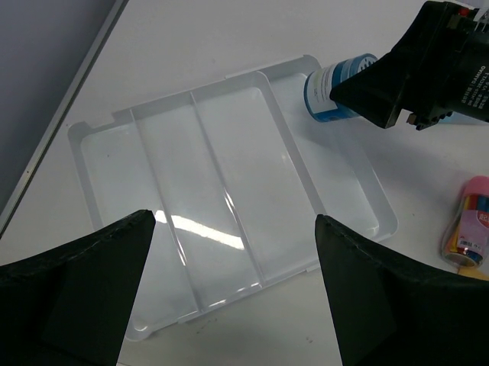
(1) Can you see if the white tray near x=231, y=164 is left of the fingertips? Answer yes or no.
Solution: Yes
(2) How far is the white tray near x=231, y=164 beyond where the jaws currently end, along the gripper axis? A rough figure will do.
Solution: About 20 cm
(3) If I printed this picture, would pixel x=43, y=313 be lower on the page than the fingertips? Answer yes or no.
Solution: Yes
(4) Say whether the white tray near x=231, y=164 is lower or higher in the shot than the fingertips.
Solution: Higher
